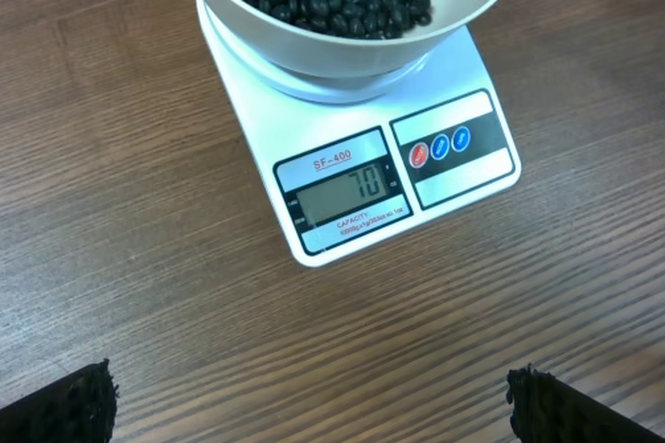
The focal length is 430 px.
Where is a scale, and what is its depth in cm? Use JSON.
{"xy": [385, 150], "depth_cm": 24.7}
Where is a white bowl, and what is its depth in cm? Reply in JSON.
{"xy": [327, 57], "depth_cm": 17.7}
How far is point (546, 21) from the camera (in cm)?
29.7
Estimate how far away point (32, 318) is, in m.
0.23
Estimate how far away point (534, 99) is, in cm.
28.9
